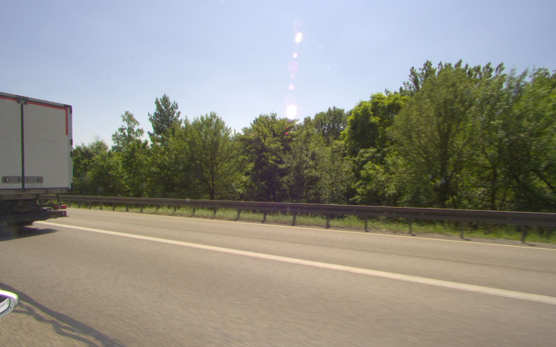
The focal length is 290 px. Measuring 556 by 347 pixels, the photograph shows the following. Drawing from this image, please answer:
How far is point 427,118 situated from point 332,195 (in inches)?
393

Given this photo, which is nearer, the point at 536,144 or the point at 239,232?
the point at 239,232

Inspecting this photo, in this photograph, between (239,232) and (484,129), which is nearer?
(239,232)

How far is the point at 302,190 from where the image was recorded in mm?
19903

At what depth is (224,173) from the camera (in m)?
25.5

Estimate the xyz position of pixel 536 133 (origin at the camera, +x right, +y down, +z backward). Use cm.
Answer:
(1006, -150, -1148)

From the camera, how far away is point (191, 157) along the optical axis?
20567mm

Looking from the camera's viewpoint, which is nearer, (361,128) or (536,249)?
(536,249)

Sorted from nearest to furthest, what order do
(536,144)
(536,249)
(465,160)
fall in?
(536,249) < (536,144) < (465,160)

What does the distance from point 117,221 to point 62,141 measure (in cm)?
367

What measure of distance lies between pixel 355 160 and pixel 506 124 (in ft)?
28.8

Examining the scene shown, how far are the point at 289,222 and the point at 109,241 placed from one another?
5.78 m

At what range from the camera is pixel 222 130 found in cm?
2268

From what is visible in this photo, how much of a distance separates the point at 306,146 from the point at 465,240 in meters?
16.0

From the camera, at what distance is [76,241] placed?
7642 millimetres

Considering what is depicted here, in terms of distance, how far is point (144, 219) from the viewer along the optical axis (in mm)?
12307

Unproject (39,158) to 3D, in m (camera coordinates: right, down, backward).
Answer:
(-6.93, -0.43, -8.59)

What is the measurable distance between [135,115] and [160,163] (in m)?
20.6

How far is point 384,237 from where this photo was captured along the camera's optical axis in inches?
314

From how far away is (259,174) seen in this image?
2607 cm

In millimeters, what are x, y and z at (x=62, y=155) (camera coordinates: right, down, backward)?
(-6622, -528, -9108)

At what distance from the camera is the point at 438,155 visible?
11894 mm

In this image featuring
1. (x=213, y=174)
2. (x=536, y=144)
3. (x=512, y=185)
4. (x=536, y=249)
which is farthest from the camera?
(x=213, y=174)
